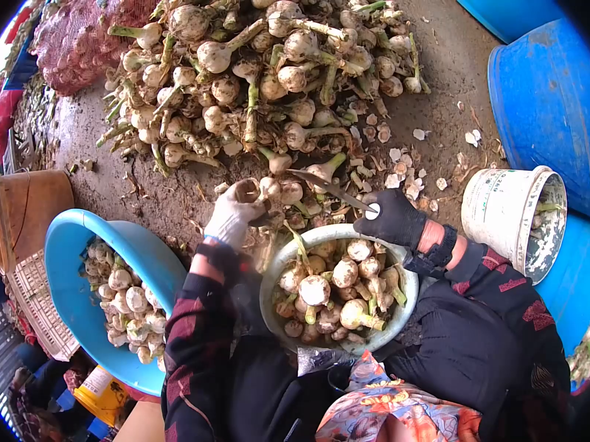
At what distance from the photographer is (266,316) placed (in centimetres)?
42.9

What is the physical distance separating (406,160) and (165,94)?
0.507m

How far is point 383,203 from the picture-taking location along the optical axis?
0.287m

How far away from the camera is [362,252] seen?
0.411 meters

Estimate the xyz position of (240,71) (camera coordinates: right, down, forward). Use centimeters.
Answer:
(-8.0, -22.4, 27.5)

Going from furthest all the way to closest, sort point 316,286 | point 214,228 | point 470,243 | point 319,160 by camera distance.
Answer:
point 319,160 → point 316,286 → point 214,228 → point 470,243

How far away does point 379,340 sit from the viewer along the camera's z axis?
1.477ft

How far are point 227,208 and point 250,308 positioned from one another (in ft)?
0.840

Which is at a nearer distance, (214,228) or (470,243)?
(470,243)

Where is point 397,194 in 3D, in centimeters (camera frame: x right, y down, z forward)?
(13.9, -3.6, 28.2)

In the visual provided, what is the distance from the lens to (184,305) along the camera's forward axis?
0.279 meters

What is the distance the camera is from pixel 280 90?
312 millimetres

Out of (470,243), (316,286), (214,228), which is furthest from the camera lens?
(316,286)

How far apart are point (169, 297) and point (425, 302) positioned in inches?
18.18

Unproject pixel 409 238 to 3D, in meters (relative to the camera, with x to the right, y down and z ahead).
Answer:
(0.152, 0.023, 0.273)

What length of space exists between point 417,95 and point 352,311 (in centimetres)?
50.7

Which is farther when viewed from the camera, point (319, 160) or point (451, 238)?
point (319, 160)

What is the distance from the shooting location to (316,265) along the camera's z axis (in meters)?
0.435

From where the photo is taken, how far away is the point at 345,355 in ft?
1.392

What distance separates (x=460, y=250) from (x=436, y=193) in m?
0.280

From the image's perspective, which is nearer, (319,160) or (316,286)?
(316,286)

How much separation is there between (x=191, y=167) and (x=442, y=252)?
51.0 cm

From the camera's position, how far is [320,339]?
461 mm
